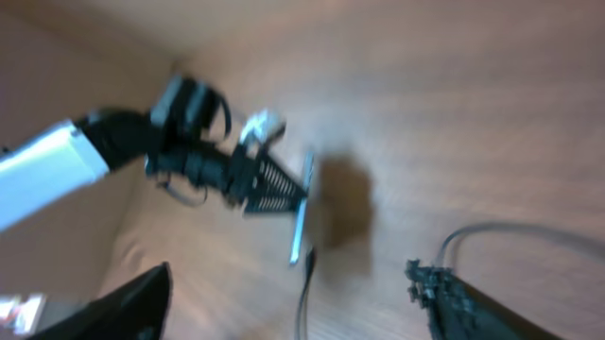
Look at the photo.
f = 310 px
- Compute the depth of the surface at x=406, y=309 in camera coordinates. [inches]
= 13.3
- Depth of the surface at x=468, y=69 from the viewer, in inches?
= 14.5
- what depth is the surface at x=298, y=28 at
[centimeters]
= 61.4
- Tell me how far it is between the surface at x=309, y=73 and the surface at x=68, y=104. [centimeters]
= 70.3
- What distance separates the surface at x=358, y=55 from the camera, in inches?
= 19.3
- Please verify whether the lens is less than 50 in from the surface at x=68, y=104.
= yep
